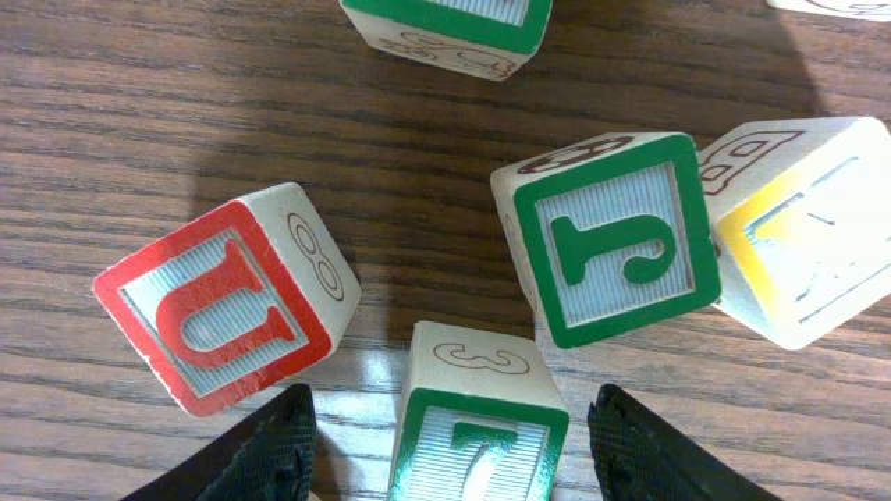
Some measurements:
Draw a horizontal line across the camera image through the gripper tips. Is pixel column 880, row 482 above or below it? Below
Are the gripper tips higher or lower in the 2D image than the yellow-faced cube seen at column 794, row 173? Lower
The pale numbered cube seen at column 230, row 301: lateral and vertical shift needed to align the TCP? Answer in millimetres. Left 35 millimeters and up 32 millimeters
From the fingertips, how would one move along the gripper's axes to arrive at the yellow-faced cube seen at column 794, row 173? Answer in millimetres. Right 57 millimeters, up 52 millimeters and back 0 millimeters
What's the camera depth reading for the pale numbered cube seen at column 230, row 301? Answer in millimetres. 74 millimeters
